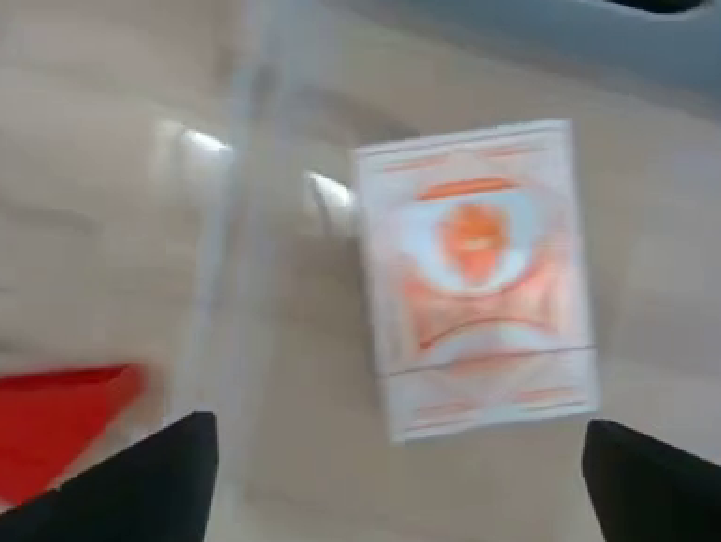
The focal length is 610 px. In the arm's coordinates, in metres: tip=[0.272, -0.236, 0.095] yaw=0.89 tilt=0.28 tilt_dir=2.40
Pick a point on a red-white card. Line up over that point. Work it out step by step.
Red-white card: at (475, 279)
Going straight down, the gripper lands at: (378, 377)
Gap right in the picture: about 0.030 m
Gap up in the picture: about 0.031 m
Picture right, in the arm's axes = (cos(yaw), sin(yaw)) = (cos(0.89), sin(0.89)) = (0.629, 0.777)
Picture up, in the arm's axes = (-sin(yaw), cos(yaw)) = (-0.777, 0.629)
Move = gap right * picture right + gap up * picture up = 0.030 * (0.629, 0.777) + 0.031 * (-0.777, 0.629) = (-0.005, 0.043) m
New position = tip + move = (0.272, -0.236) + (-0.005, 0.043) = (0.267, -0.193) m
Length of the move = sqrt((-0.005)^2 + 0.043^2) = 0.043 m
Lined up before moving (within 0.02 m)? 0.043 >= 0.02, so no
